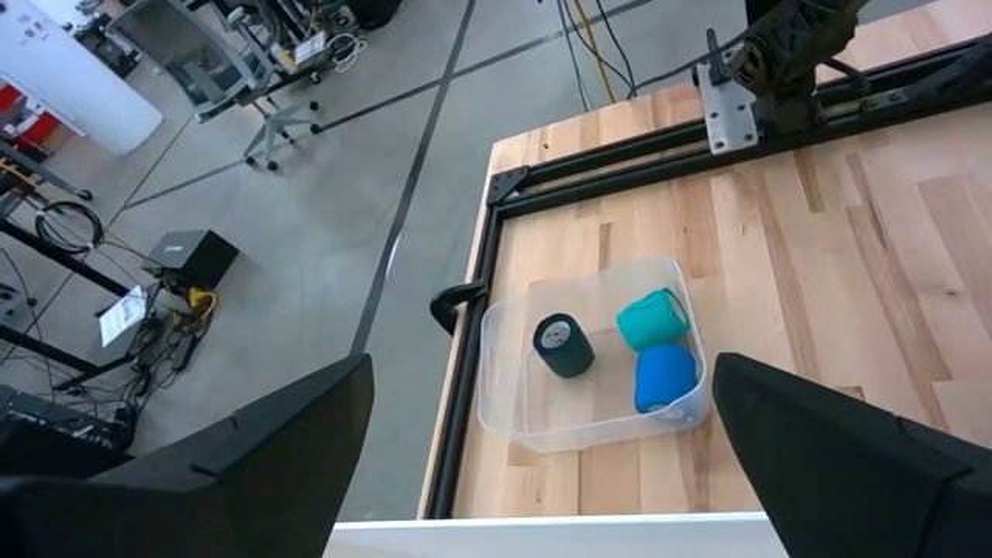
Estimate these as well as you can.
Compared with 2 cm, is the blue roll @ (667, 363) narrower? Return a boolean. false
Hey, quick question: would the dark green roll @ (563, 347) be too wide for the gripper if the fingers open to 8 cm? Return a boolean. false
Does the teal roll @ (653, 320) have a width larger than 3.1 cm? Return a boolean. true
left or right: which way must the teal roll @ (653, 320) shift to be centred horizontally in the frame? left
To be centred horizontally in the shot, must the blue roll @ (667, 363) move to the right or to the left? left
